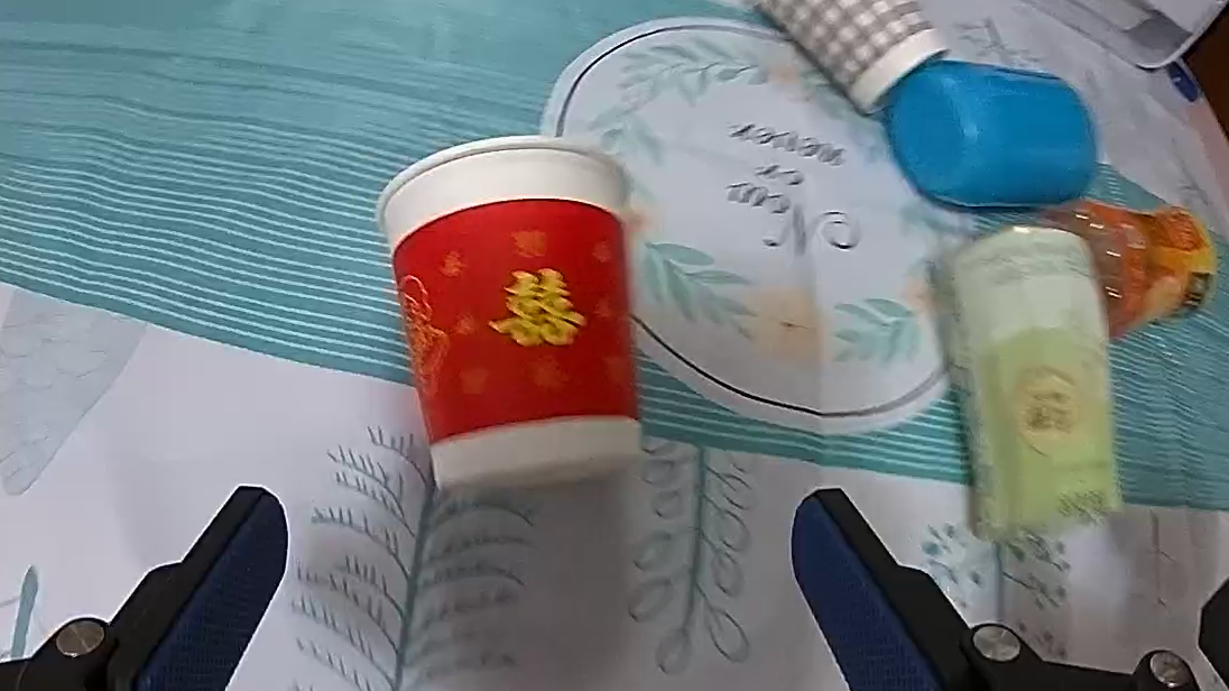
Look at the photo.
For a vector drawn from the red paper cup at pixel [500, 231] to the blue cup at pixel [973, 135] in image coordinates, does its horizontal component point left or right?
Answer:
Right.
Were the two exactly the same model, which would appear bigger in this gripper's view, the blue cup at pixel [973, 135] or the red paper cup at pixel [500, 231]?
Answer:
The red paper cup.
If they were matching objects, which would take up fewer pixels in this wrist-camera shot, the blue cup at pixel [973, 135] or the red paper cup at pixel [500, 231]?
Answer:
The blue cup.
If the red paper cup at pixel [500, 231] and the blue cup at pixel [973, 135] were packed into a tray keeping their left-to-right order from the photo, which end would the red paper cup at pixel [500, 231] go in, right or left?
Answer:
Left.
